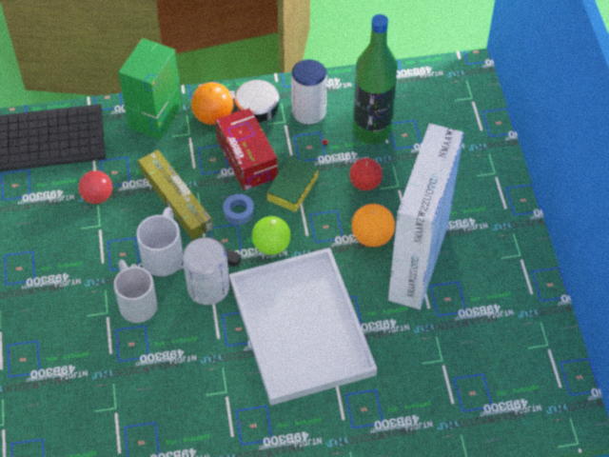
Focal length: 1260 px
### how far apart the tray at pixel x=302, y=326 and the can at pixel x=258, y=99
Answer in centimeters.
Straight line: 49 cm.

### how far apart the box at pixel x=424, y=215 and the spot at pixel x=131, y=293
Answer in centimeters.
Straight line: 56 cm.

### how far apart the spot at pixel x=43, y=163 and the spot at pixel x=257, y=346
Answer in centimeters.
Straight line: 56 cm.

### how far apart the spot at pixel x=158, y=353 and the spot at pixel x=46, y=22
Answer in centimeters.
Straight line: 137 cm.

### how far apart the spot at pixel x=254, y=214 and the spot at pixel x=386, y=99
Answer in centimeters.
Straight line: 32 cm.

